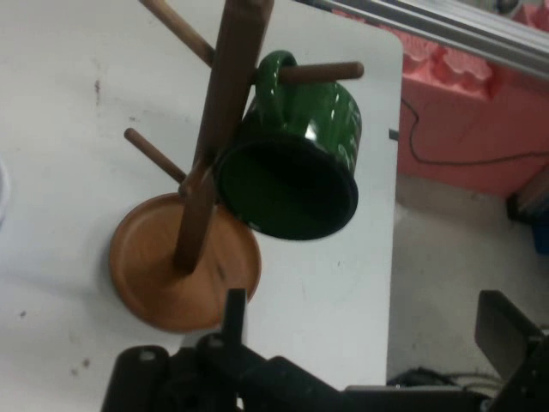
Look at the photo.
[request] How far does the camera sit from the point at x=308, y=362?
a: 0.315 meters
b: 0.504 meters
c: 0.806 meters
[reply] b: 0.504 meters
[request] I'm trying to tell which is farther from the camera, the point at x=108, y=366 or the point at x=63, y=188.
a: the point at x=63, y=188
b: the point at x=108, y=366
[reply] a: the point at x=63, y=188
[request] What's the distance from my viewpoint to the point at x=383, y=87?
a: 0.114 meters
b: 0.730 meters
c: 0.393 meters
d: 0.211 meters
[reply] b: 0.730 meters
